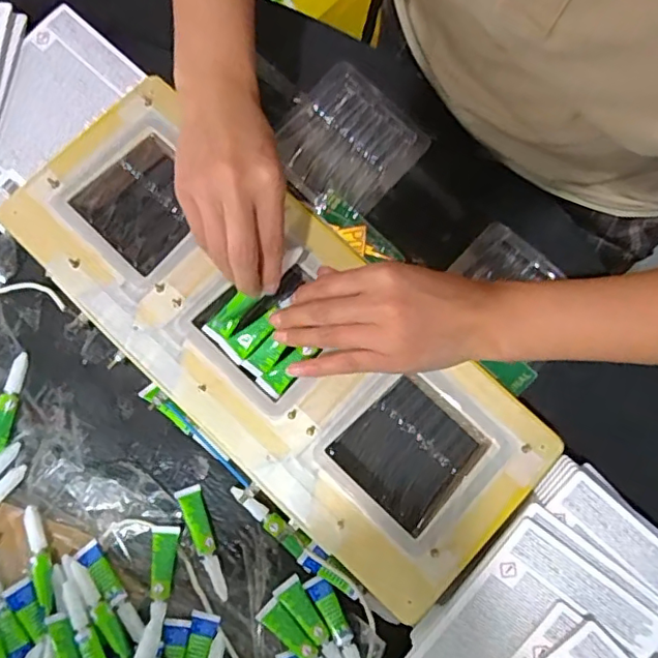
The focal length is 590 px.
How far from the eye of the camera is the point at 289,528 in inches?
16.51

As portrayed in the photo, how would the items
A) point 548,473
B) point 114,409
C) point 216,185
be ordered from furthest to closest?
point 114,409 → point 548,473 → point 216,185

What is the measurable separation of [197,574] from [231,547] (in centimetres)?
3.0

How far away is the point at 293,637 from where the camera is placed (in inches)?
16.08

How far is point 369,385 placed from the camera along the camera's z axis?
1.377 feet

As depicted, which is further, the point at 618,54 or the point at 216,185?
the point at 216,185

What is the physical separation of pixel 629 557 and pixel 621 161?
27.4cm

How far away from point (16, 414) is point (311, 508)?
0.783 feet

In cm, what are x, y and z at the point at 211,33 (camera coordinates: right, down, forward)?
(-7.6, -19.1, 39.2)

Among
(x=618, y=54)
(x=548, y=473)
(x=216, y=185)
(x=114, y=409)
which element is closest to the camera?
(x=618, y=54)

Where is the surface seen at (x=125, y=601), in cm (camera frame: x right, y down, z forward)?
(-14.3, 19.2, 41.1)

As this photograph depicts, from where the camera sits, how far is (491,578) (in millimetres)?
385

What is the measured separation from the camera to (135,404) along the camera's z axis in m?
0.46

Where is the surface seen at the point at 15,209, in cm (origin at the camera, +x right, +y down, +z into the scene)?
(-23.5, -8.9, 45.0)

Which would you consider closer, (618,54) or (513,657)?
(618,54)

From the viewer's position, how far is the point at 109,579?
416 mm

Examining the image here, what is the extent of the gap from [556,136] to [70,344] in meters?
0.40

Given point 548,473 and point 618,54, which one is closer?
point 618,54

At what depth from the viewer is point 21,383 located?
45.8 centimetres

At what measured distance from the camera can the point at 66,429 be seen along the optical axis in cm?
45.4

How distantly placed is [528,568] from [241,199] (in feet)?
0.98

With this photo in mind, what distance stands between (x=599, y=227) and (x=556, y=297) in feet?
0.56

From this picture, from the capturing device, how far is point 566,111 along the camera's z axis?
0.41 metres
